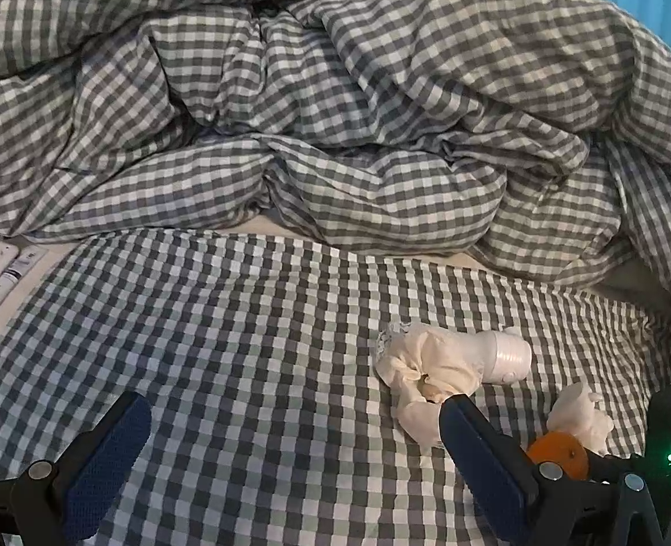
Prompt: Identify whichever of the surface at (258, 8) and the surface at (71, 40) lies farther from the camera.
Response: the surface at (258, 8)

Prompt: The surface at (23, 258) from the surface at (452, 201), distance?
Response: 19.0 in

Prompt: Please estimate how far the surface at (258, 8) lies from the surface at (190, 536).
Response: 19.3 in

